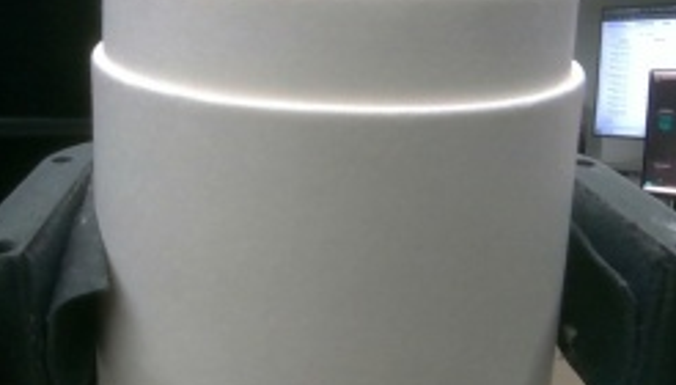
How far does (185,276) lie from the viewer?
6.2 cm

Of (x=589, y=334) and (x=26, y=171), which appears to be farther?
(x=26, y=171)

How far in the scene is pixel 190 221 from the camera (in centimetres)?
6.0

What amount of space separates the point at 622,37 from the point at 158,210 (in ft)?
14.61

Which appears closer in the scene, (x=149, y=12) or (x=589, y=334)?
(x=149, y=12)

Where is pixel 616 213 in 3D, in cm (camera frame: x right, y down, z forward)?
(3.5, 0.2, 8.2)

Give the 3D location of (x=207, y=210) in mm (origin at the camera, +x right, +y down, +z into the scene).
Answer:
(-13, 2, 59)

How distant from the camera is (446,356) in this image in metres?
0.07

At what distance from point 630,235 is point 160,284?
0.06 metres

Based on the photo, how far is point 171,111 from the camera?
0.190 feet

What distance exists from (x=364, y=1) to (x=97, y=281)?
44 mm

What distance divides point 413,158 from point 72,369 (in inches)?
1.93

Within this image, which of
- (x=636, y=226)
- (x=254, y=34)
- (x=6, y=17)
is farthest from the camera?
(x=6, y=17)

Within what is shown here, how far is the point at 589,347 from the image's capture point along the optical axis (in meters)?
0.09

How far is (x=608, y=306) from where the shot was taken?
8.2 centimetres

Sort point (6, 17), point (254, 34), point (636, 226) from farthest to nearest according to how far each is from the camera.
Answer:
point (6, 17) > point (636, 226) > point (254, 34)

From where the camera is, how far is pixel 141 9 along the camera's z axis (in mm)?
59

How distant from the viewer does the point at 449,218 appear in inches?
2.41

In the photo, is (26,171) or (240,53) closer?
(240,53)

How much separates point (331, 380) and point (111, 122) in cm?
3.7

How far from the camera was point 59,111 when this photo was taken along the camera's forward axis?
3.943 ft

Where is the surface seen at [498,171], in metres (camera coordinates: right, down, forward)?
(0.016, -0.002, 0.063)

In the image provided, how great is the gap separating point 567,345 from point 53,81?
50.50 inches
